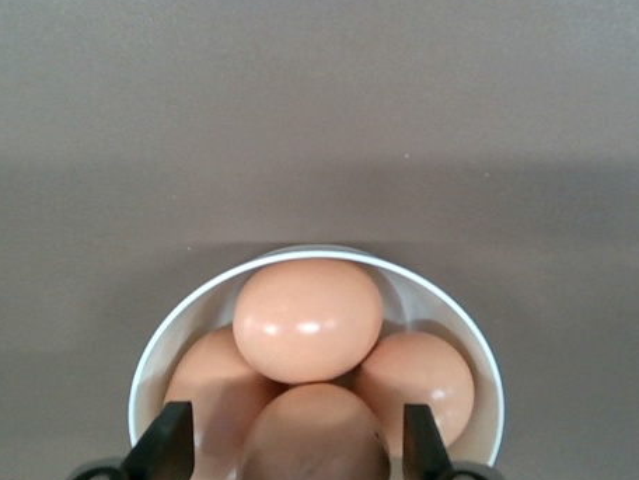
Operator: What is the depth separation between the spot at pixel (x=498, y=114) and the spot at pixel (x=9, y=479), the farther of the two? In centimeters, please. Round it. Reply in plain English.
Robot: Just about 4 centimetres.
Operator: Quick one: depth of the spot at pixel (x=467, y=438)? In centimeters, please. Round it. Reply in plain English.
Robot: I'd say 18 centimetres.
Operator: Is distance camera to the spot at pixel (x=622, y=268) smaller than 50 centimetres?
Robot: yes
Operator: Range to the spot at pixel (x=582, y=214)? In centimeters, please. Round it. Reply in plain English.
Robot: Close to 20 centimetres.
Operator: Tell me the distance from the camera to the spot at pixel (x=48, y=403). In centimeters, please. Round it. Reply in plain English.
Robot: That's 22 centimetres.
